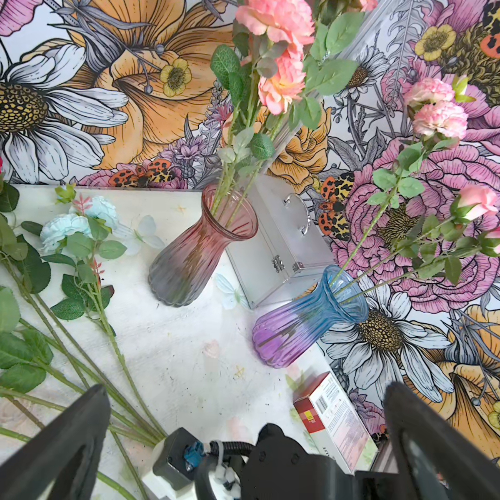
How much left-right adjustment before the fingers are lined up with the pale blue bloom seen at [66, 224]? Round it. 11 in to the left
How far ahead of the fingertips, along the gripper's axis, is the pale blue bloom seen at [66, 224]? Round it. 13 in
